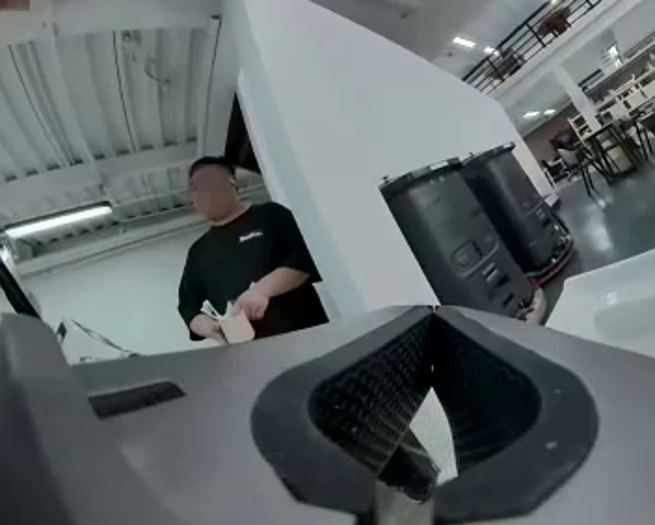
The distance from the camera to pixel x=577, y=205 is 2.57 m.
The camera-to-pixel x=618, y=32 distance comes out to 2.05 m.
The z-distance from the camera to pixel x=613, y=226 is 1.47 m.
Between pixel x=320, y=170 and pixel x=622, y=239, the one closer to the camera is pixel x=320, y=170.
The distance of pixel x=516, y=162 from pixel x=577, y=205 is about 1.85 m.
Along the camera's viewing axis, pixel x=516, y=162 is 1.73 m out.
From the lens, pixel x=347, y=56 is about 2.25 m away.
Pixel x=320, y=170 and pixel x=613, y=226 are 2.28 m apart.
